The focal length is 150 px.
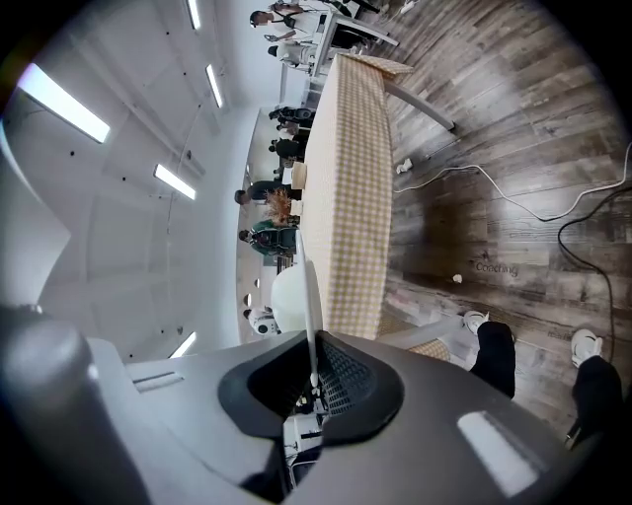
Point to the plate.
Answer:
(297, 295)

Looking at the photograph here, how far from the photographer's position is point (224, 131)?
3.54m

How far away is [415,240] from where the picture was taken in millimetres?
962

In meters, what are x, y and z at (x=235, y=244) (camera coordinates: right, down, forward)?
(-2.302, -0.318, 3.945)

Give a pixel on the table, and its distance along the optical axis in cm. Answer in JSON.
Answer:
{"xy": [357, 179], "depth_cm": 35.4}

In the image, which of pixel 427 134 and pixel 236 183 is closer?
pixel 427 134

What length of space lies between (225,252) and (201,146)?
3213 millimetres

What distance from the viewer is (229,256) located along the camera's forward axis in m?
3.90

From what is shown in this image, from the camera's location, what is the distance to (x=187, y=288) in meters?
3.34

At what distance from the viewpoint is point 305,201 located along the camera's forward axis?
3.080ft

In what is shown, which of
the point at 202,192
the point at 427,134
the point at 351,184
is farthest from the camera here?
the point at 202,192

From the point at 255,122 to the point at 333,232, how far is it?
6.03 metres

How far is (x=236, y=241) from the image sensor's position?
12.962 ft

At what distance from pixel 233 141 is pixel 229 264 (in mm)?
3904

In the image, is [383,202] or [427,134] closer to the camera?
[383,202]

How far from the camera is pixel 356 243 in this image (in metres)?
0.36

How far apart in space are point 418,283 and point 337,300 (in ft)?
2.85

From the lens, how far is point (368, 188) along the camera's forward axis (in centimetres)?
35.9

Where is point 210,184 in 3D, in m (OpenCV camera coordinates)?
(-3.111, -2.085, 3.622)
